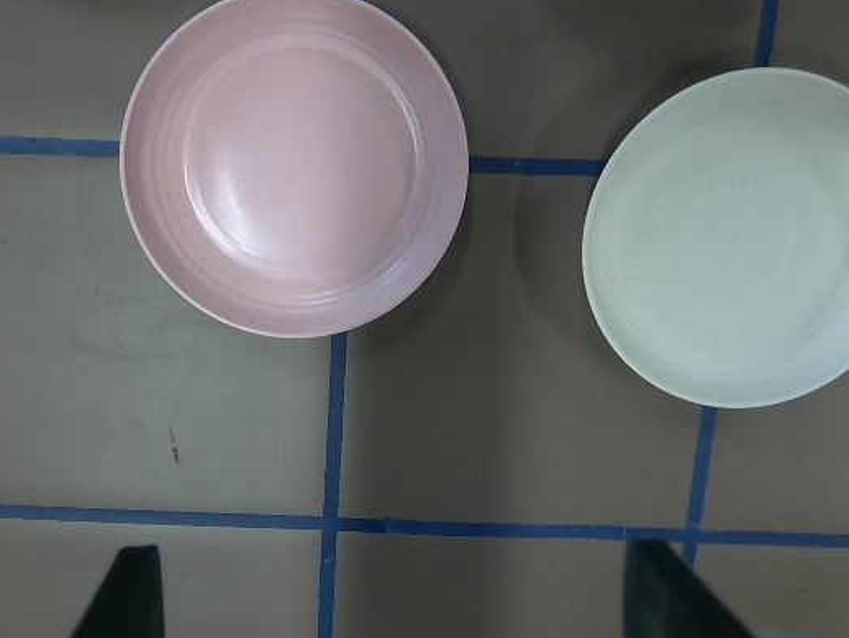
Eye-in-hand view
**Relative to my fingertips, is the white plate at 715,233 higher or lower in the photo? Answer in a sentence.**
The white plate at 715,233 is higher in the photo.

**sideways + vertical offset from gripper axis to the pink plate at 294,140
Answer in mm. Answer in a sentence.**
Aligning the claw with the pink plate at 294,140 in the gripper's frame takes 34 mm to the left and 114 mm up.

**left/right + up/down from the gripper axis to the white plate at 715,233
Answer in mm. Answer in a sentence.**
To center the white plate at 715,233 on the tool axis, the gripper moves 224 mm to the right and 57 mm up.

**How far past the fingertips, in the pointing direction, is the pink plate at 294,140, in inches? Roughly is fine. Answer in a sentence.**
Counting only the direction the gripper points, the pink plate at 294,140 is ahead of the jaw tips by 12 in.

